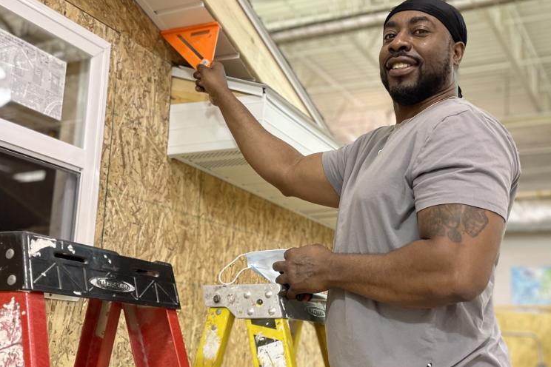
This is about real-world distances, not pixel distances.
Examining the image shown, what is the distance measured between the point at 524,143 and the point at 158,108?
9461 millimetres

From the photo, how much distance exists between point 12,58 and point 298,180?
48.0 inches

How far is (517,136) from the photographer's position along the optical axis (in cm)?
1112

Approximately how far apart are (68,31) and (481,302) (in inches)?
79.3

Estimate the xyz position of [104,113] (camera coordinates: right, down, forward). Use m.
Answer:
(-0.77, -0.32, 2.90)

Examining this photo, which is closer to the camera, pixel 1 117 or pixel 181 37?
pixel 1 117

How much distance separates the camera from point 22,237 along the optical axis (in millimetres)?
1442

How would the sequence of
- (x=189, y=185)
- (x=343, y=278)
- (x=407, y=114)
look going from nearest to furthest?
1. (x=343, y=278)
2. (x=407, y=114)
3. (x=189, y=185)

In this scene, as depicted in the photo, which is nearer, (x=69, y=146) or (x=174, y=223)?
(x=69, y=146)

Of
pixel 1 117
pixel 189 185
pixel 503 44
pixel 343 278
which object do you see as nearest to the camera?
pixel 343 278

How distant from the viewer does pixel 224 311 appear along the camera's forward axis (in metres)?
1.93

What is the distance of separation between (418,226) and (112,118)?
70.2 inches

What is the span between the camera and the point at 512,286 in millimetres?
16181

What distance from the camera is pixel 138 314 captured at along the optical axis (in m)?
1.89

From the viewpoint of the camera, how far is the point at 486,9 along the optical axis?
740cm

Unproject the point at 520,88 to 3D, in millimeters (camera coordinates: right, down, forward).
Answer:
(3802, -1478, 9996)

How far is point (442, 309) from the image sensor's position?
1632 mm

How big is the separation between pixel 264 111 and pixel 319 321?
4.35 ft

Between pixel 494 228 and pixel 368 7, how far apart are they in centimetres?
647

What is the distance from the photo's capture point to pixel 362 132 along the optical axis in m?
11.9

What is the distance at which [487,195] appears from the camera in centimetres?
153

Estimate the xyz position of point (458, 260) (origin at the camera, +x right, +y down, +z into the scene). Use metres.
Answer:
(0.43, 0.18, 1.51)

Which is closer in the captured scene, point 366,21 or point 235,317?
point 235,317
